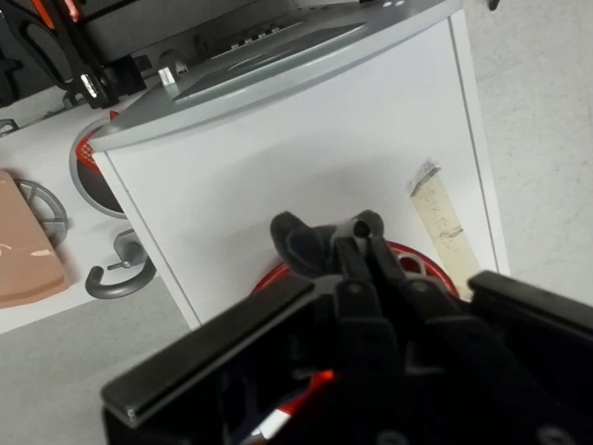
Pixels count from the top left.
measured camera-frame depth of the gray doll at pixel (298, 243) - 7.2 inches
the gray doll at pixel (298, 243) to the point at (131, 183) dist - 6.9 inches
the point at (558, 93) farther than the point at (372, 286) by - 41.2 inches
